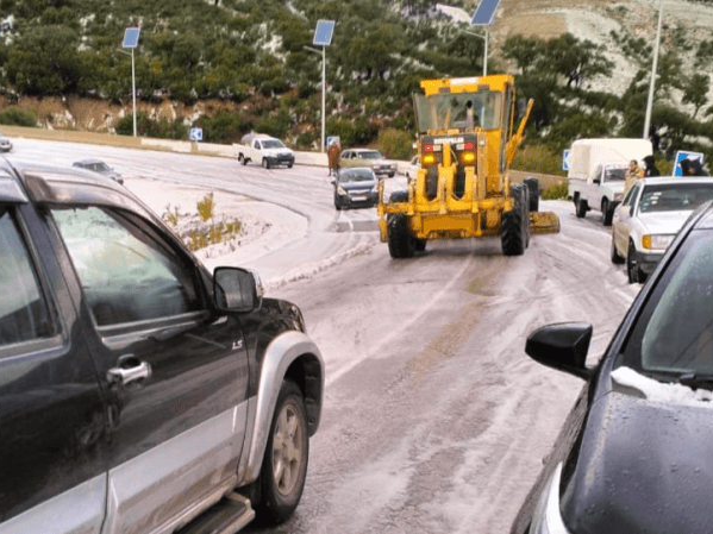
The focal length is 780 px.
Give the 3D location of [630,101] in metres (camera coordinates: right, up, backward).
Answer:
(24.05, 14.56, -69.83)

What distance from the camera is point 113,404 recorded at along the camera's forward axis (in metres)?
2.52

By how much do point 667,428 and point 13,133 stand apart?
203 ft

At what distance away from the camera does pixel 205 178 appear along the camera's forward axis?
126 feet

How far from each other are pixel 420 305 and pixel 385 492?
590 centimetres

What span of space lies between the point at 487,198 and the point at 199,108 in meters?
62.1

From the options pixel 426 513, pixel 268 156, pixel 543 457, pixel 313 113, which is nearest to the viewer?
pixel 426 513

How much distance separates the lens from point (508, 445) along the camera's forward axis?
5.10m

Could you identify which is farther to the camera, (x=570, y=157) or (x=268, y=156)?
(x=268, y=156)

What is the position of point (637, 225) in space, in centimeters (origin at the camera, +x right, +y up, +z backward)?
(417, 62, -1180)

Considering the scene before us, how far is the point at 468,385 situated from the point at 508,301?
407cm

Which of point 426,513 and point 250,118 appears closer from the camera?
point 426,513

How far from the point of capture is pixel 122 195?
119 inches

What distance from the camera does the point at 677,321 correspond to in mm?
2974

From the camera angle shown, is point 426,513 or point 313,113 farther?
point 313,113

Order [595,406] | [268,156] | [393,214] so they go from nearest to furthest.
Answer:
1. [595,406]
2. [393,214]
3. [268,156]

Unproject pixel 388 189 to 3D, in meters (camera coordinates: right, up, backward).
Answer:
(1.35, 3.26, -32.93)

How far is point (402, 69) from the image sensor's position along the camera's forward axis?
7545cm

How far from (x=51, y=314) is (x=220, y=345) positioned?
39.5 inches

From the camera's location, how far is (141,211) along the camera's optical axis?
3.10m

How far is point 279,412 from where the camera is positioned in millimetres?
3882

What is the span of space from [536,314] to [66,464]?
7.78 meters

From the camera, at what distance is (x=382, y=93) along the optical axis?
72.7 metres
